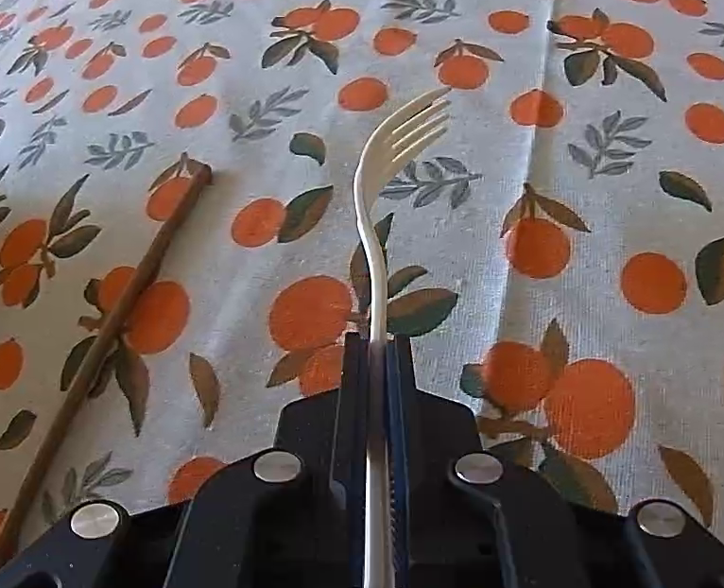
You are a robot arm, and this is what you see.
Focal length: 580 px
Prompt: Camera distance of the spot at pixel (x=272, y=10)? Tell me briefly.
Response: Approximately 0.280 metres.

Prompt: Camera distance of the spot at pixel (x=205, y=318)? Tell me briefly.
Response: Depth: 0.185 metres.

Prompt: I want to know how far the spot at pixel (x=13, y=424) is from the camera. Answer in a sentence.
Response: That's 0.177 metres.

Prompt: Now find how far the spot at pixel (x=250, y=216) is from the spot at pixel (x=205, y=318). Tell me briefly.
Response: Around 0.042 metres, point to point.

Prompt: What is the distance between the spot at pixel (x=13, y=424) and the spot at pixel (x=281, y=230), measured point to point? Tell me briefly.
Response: About 0.121 metres, straight-line.

